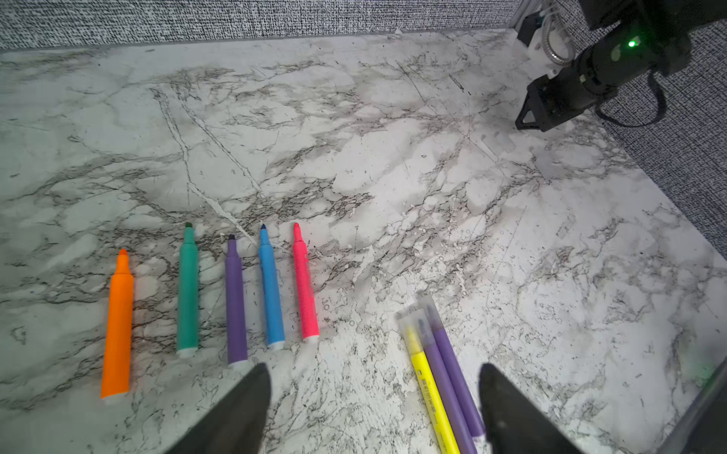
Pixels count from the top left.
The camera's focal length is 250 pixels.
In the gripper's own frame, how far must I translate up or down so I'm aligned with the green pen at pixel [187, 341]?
8.9 centimeters down.

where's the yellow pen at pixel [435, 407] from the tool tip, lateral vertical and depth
6.0 centimeters right, 15.8 centimeters down, 8.0 centimeters forward.

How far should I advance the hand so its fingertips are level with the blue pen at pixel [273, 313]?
11.9 centimeters.

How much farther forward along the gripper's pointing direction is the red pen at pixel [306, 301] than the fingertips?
13.2 centimeters.

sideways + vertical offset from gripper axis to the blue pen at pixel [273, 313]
9.2 centimeters left, 8.5 centimeters down.

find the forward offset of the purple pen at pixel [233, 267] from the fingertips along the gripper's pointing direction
14.6 centimeters.

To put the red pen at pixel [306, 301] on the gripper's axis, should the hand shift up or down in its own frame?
Down.

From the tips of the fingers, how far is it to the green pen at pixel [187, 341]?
20.2 centimeters.

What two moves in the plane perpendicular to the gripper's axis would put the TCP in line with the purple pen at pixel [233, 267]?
13.7 centimeters left, 5.5 centimeters down.

